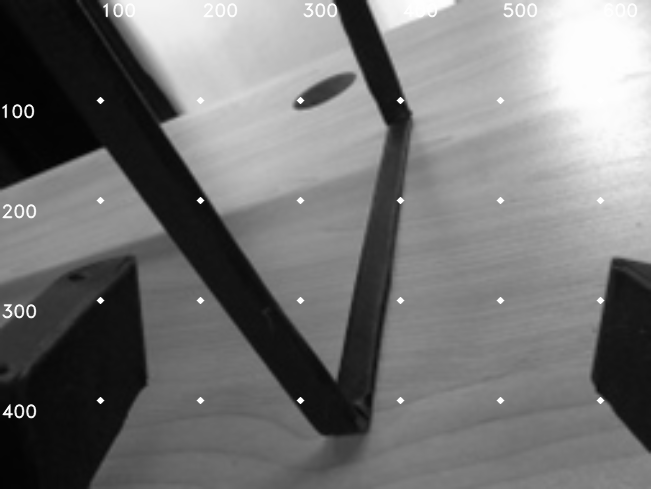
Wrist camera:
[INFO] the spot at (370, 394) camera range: 17.0 cm
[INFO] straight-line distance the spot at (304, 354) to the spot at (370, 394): 3.8 cm
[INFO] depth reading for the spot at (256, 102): 47.2 cm
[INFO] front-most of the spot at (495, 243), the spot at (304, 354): the spot at (304, 354)
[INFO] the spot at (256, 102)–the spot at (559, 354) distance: 36.9 cm
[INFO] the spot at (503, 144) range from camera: 25.1 cm
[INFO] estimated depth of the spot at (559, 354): 15.4 cm
